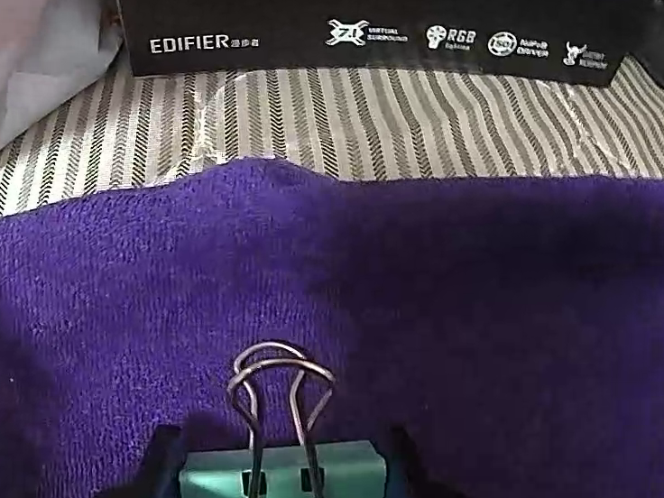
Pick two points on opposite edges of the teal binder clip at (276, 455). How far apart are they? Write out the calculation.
Physical size ≈ 3.8 cm
Endpoints: (186, 460), (377, 451)
Apparent size = √((377 − 186)² + (460 − 451)²) = 191 px
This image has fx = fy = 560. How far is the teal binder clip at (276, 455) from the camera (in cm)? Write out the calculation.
Distance from the camera = focal length × physical size ÷ apparent size = 560 × 3.8 ÷ 191 = 11.1 cm
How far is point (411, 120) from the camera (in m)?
0.190
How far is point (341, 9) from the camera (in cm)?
17.5
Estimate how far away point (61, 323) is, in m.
0.120
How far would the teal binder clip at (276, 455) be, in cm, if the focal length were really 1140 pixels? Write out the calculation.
Distance from the camera = focal length × physical size ÷ apparent size = 1140 × 3.8 ÷ 191 = 22.7 cm
